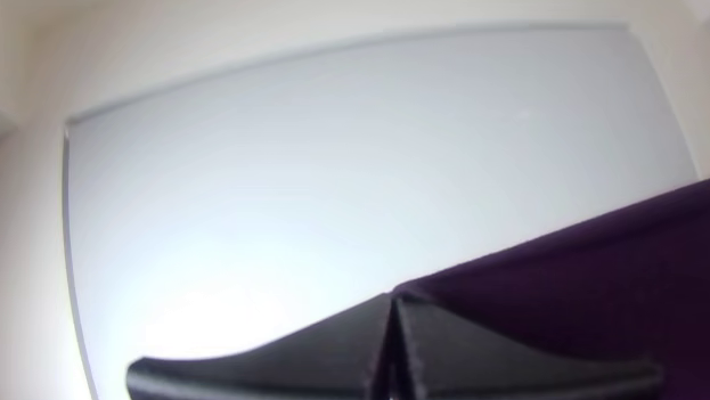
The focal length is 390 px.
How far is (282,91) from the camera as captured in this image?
2.951 ft

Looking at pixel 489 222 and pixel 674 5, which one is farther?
pixel 674 5

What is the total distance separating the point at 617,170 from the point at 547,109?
0.25m

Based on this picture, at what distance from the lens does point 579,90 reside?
3.006ft

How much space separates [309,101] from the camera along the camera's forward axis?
89.2 centimetres

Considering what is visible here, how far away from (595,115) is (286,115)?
0.80 meters

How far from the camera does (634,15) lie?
1.01m

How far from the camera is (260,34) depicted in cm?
93.9

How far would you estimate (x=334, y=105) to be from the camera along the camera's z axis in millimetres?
891

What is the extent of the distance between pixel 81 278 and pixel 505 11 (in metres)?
1.34

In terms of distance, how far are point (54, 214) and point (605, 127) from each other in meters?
1.52

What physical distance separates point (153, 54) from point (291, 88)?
0.43 m

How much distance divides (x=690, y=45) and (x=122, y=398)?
85.17 inches

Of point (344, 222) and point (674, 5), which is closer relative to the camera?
point (344, 222)

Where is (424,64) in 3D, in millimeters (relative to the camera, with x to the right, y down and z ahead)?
(167, -335, 918)

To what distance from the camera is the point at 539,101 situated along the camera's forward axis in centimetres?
90.4

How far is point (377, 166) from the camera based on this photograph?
2.815 feet

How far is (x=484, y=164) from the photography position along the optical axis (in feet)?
2.83

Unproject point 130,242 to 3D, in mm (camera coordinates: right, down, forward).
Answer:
(-534, 98, 820)

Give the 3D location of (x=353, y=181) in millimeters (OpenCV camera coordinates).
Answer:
(-3, -39, 850)
